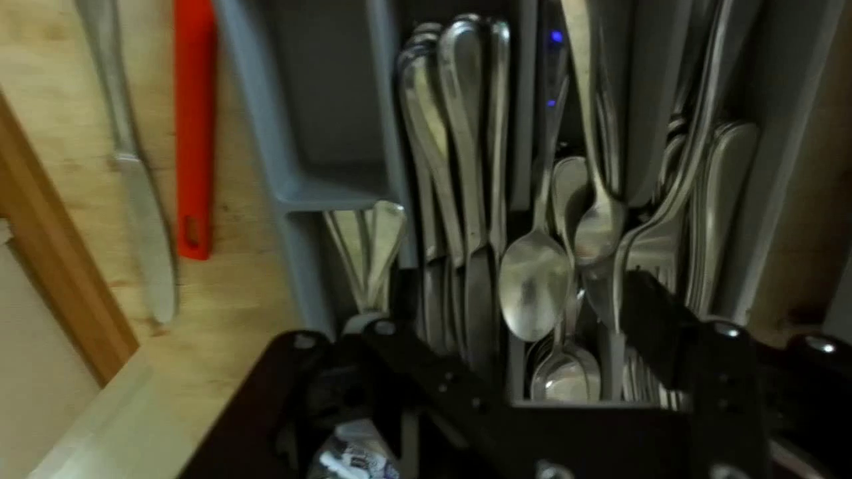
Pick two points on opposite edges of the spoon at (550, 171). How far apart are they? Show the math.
Physical size: about 15.1 cm
Endpoints: (523, 340), (567, 75)
Size in pixels = sqrt((567 - 523)^2 + (340 - 75)^2) = 269 px
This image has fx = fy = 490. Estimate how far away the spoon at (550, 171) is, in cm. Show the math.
Distance = focal length * physical size / size in pixels = 490 * 15.1 / 269 = 27.5 cm
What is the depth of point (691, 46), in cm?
22.8
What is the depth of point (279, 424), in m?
0.088
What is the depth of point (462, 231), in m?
0.269
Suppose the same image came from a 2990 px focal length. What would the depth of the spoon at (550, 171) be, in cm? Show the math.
Distance = focal length * physical size / size in pixels = 2990 * 15.1 / 269 = 167.8 cm
